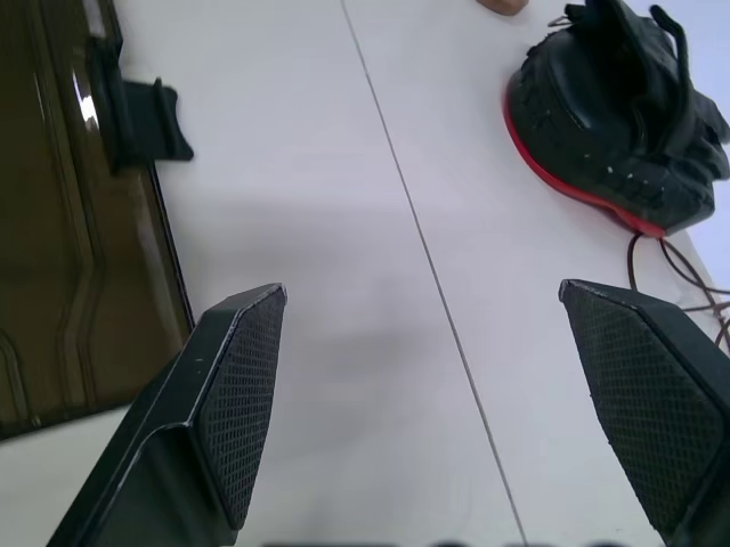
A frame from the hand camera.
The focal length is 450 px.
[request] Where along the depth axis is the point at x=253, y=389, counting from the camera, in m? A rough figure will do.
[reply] 0.08m.
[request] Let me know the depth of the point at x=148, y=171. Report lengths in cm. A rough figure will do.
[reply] 16cm.
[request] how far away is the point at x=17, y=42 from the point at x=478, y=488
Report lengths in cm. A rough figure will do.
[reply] 24cm.
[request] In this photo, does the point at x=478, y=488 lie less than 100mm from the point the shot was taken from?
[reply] No.
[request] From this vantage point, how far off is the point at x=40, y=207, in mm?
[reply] 134mm.
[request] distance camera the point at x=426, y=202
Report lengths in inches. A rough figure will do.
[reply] 10in.
